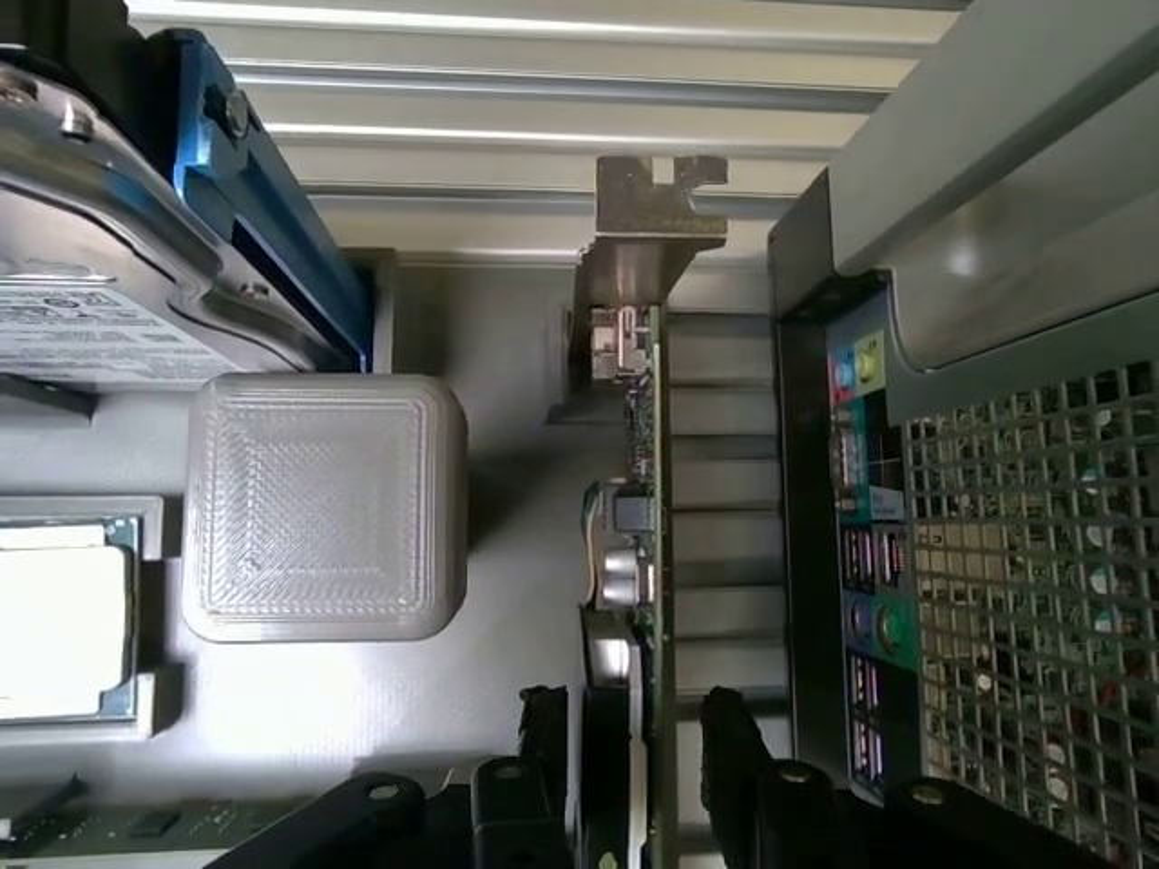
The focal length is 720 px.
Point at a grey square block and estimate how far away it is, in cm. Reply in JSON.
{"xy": [326, 509], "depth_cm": 7.4}
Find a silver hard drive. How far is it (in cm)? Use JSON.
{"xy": [100, 272], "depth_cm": 10.8}
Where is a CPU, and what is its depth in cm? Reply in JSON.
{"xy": [57, 625], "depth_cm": 18.9}
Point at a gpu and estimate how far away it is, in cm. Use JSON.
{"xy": [641, 527], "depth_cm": 14.0}
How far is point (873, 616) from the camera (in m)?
0.188
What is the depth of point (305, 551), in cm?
7.4
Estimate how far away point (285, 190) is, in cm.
11.8
